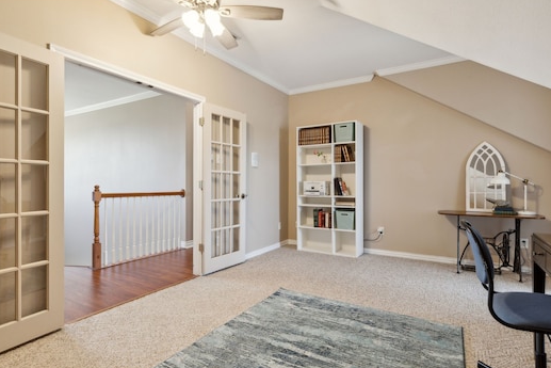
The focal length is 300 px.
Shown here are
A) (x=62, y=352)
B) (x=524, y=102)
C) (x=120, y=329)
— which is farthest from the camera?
(x=524, y=102)

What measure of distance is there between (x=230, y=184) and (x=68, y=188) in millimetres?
4658

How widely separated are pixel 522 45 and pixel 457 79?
7.35 ft

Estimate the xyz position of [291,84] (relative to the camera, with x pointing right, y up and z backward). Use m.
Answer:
(0.24, 1.63, -4.96)

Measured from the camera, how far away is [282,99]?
16.7 ft

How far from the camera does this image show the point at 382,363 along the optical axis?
1.80 metres

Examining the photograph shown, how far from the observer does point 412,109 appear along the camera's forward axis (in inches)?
171

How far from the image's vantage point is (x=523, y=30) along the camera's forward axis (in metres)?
1.76

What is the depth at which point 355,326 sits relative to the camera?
2.24 metres

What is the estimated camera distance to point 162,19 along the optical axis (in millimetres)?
2860

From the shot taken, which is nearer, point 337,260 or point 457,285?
point 457,285

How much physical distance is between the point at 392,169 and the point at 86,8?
4035 millimetres

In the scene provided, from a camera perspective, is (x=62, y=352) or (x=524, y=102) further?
(x=524, y=102)

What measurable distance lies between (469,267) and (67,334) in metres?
4.24

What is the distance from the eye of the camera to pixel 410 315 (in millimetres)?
2482

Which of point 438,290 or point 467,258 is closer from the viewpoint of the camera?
point 438,290

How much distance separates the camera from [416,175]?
4328 millimetres

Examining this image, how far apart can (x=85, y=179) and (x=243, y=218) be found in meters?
4.30

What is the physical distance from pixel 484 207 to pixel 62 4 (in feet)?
15.8

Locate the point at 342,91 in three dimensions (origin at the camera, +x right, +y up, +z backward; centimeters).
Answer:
(103, 146, -481)

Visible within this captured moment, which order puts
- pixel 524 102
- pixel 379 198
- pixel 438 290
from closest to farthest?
pixel 438 290
pixel 524 102
pixel 379 198

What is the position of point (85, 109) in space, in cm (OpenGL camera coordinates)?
(-402, 157, -604)

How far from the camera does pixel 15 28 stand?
1854 millimetres
